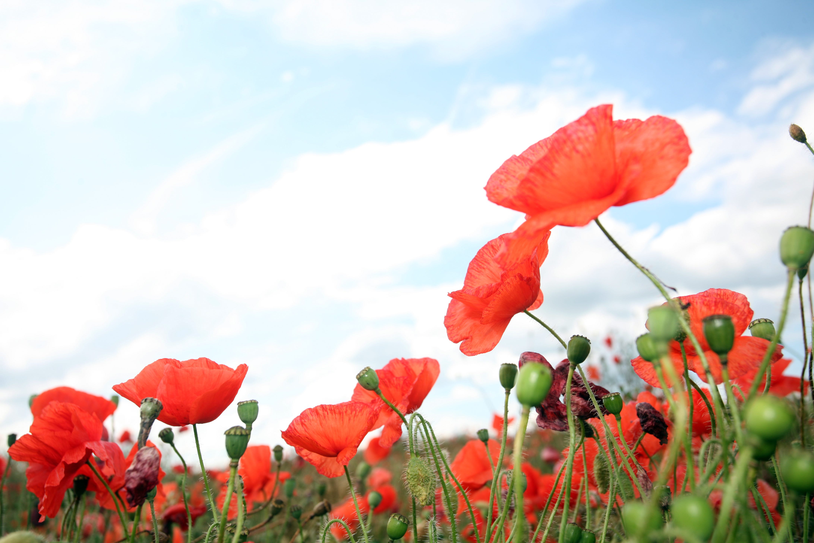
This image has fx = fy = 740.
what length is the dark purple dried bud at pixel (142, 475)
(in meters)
0.028 metres end to end.
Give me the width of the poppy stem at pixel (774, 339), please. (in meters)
That'd be about 0.002 metres.
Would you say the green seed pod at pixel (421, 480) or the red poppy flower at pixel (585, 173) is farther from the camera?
Probably the green seed pod.
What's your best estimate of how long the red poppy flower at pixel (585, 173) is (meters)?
I'd say 0.079 metres.
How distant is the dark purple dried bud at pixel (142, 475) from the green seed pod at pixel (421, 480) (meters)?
0.136 metres or so.
